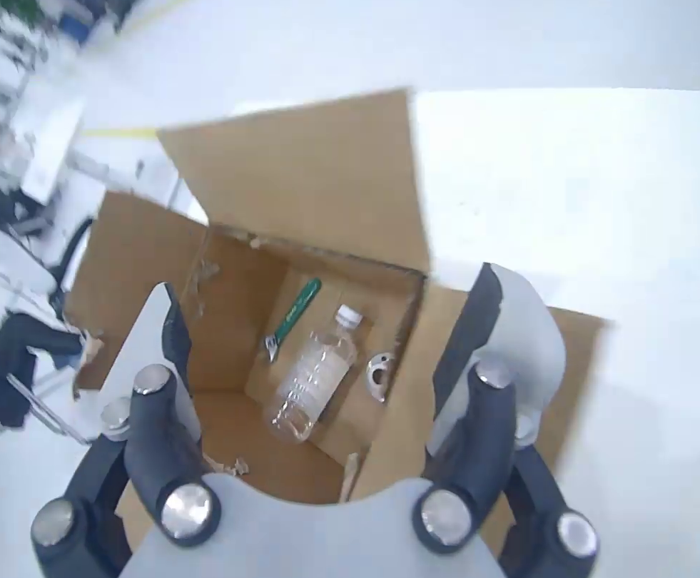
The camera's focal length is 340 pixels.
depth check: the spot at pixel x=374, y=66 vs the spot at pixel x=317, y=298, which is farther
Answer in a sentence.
It's the spot at pixel x=374, y=66.

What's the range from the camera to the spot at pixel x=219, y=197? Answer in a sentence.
It's 33.5 centimetres away.

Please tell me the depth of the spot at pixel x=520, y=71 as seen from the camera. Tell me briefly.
Depth: 104.4 centimetres.

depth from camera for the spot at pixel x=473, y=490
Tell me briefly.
6.7 centimetres from the camera.

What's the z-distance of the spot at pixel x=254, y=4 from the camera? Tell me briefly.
Looks like 206.6 centimetres.

